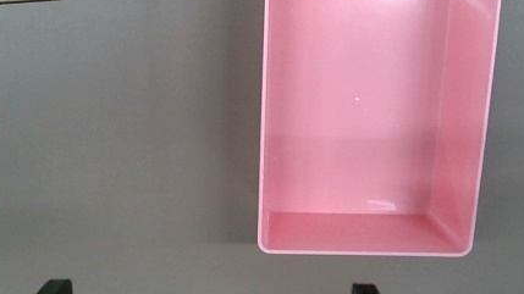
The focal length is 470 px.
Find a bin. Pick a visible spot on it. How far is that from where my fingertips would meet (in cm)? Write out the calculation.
Where the fingertips would meet: pixel (216, 292), depth: about 16.4 cm
Bin: pixel (281, 106), depth: about 59.6 cm
Ahead = object depth - fingertip depth = 59.6 - 16.4 = 43.2 cm
Right of the fingertips: about 5.4 cm
Down from the fingertips: about -7.7 cm
Distance = sqrt(ahead^2 + right^2 + down^2) = sqrt(43.2^2 + 5.4^2 + (-7.7)^2) = 44.2 cm
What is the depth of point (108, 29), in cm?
57.9
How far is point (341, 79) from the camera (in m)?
0.590
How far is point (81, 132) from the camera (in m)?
0.602
